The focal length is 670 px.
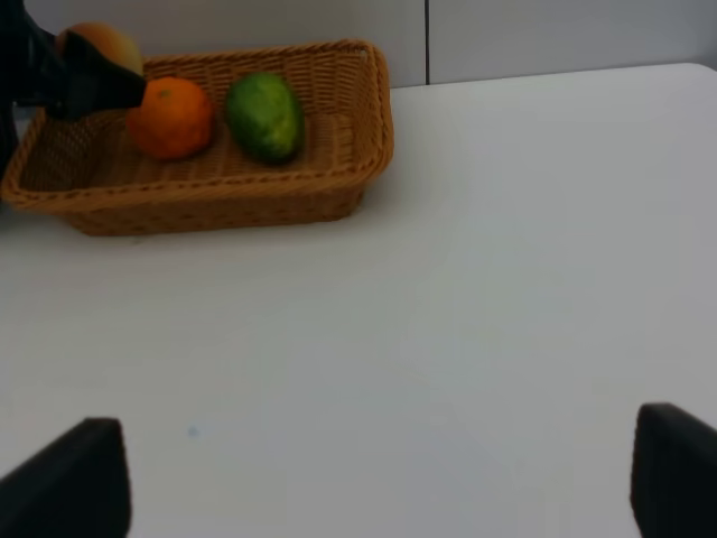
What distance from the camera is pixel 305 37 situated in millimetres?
625

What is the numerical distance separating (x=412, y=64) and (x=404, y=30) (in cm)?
3.5

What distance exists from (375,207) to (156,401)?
22.7 cm

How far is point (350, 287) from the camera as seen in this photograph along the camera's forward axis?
48.8 cm

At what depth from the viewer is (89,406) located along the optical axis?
1.420 ft

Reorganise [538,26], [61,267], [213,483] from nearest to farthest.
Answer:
1. [213,483]
2. [61,267]
3. [538,26]

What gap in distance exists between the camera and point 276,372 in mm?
439

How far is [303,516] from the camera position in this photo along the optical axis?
369 millimetres

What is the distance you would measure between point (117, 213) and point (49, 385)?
131mm

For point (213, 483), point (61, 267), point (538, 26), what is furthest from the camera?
point (538, 26)

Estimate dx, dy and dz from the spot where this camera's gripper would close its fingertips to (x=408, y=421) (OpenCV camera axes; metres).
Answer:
(0.027, 0.058, 0.285)

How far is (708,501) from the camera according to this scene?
0.313 ft

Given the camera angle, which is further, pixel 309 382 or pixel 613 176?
pixel 613 176

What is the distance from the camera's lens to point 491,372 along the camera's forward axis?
426mm

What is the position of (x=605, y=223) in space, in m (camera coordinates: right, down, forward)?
(0.188, -0.038, 0.512)

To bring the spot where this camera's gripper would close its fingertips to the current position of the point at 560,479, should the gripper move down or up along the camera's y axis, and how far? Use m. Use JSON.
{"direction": "down", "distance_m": 0.082}

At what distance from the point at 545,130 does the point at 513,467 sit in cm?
32.9

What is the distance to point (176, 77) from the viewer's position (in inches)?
23.92

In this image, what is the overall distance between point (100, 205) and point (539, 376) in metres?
0.32

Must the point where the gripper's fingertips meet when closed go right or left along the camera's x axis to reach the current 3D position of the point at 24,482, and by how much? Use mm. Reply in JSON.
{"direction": "left", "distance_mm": 50}

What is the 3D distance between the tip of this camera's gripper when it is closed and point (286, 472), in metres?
0.28

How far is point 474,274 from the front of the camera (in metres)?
0.49

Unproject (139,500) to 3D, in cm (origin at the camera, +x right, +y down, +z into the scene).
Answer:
(-12.2, 12.7, 38.3)

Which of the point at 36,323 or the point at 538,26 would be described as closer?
the point at 36,323

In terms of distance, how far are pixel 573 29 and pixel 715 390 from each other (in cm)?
37.0

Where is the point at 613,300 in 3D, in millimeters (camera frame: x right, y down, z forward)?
(174, 18, 459)
